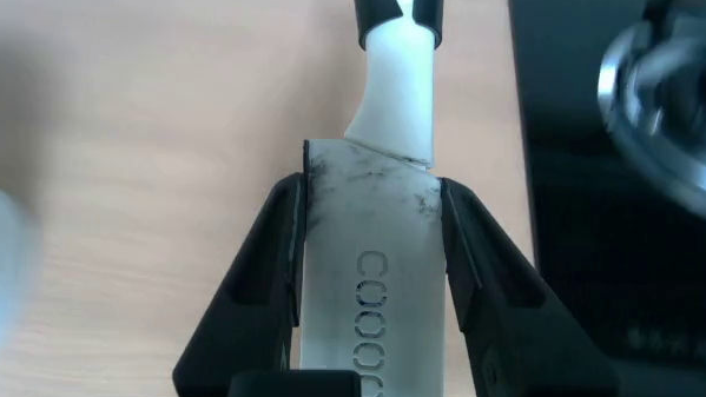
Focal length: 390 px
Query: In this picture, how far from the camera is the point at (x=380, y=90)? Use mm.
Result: 122 mm, roughly.
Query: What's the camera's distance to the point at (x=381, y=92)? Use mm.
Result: About 121 mm from the camera.
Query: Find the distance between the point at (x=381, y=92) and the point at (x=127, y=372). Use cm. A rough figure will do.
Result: ~24 cm
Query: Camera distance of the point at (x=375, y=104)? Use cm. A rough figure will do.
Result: I'd say 12 cm.
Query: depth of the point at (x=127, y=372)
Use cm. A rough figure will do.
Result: It's 24 cm away.
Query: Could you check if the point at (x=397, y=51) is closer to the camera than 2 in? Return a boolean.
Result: false
